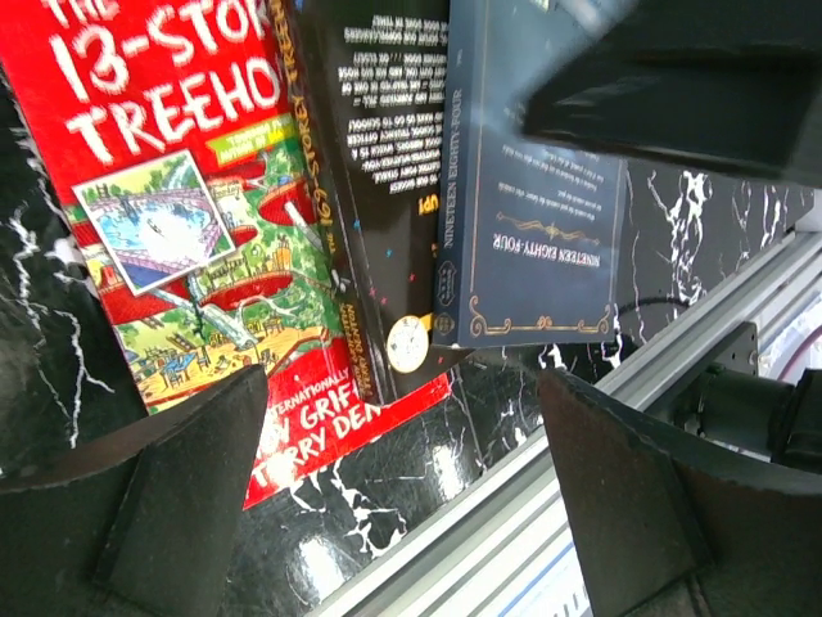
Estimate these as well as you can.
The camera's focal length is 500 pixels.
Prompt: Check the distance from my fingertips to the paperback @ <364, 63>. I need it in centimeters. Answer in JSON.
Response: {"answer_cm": 11.9}

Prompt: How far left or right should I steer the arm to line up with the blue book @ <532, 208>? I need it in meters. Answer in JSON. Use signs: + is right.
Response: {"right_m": 0.059}

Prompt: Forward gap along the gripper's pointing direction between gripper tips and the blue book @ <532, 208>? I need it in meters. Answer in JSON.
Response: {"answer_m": 0.113}

